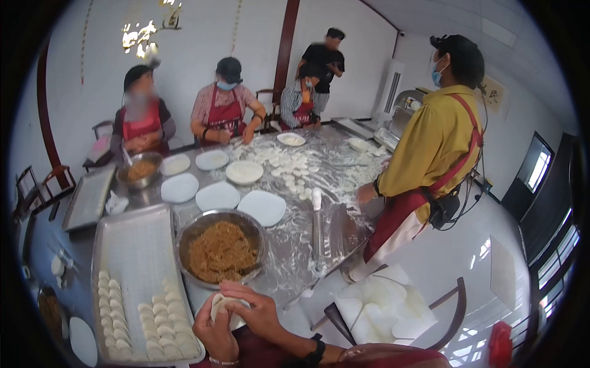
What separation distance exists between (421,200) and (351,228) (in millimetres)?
309

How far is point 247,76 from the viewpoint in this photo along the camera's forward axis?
1.961 meters

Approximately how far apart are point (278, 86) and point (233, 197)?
6.768ft

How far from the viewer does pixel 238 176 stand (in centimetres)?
79.1

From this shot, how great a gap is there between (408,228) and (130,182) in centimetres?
124.1

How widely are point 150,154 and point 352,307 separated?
44.77 inches

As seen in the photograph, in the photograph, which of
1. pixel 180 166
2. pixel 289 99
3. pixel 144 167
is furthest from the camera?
pixel 289 99

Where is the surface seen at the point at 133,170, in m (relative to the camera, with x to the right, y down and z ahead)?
(-0.786, -0.057, 0.661)

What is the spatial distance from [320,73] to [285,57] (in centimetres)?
107.3

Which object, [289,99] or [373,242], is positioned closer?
[373,242]

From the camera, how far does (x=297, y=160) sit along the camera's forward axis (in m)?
1.081

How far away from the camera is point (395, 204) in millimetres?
627

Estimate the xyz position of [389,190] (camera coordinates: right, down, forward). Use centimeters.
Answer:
(31.3, 2.5, 58.1)

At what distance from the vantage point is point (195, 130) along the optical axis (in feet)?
3.565

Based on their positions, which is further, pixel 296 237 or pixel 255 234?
pixel 296 237

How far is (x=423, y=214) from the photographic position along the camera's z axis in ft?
1.841

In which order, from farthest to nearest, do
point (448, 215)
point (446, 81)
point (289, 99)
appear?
1. point (289, 99)
2. point (448, 215)
3. point (446, 81)

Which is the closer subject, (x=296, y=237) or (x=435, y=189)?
(x=435, y=189)

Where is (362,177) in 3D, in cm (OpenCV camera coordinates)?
(37.6, -2.8, 104.2)

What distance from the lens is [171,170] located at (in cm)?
80.4

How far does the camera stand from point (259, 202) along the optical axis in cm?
75.3

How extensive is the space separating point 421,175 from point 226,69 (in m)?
1.191

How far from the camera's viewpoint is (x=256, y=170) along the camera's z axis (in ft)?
2.767
